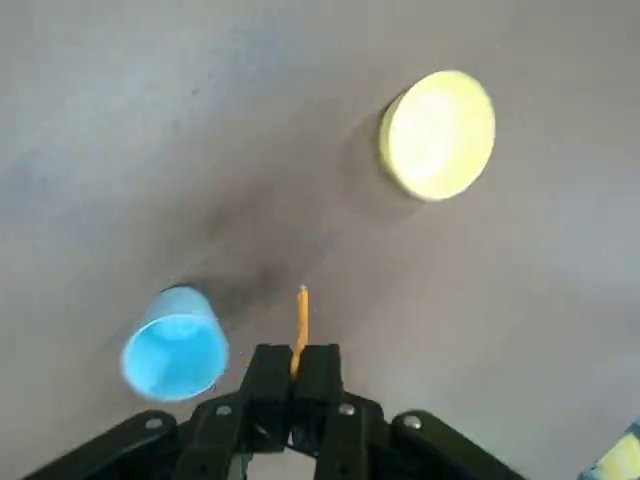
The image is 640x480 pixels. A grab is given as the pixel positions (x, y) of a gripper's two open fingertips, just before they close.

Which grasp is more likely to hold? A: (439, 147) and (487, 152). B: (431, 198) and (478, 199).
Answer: A

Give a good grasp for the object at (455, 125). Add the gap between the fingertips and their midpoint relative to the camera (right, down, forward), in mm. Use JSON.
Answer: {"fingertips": [[383, 78], [405, 118]], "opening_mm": 44, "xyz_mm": [70, -141, 374]}

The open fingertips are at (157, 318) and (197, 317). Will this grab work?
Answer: No

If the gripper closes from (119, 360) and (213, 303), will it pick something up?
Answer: Yes

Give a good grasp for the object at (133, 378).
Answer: [[125, 321], [225, 316]]

